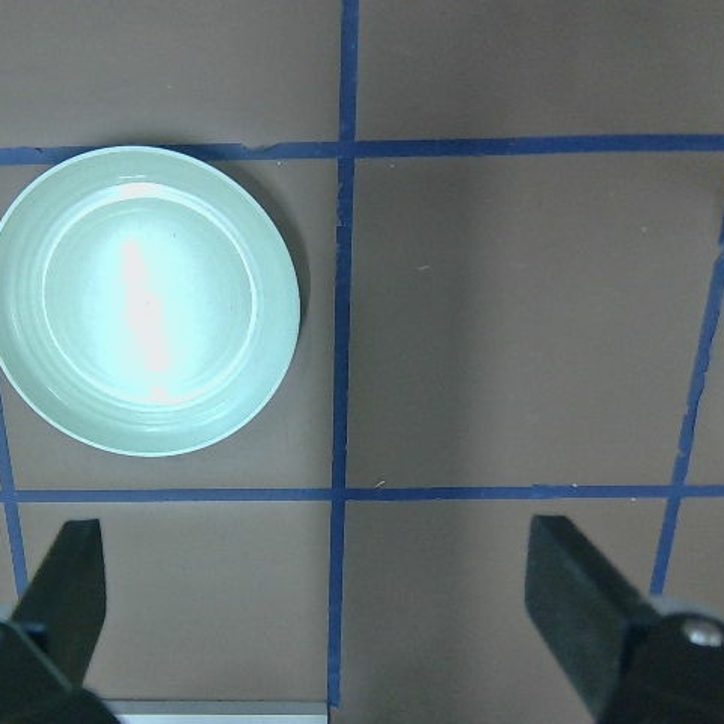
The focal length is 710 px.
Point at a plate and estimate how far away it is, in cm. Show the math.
Location: (142, 290)
Edge pixels: (73, 436), (208, 166)
Apparent span = sqrt((208 - 73)^2 + (436 - 166)^2) = 302 px
Actual span: about 19.5 cm
Distance from the camera = focal length * actual span / apparent span = 710 * 19.5 / 302 = 45.8 cm
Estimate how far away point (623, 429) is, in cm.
48.3
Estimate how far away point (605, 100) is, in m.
0.415
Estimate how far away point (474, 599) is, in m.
0.532
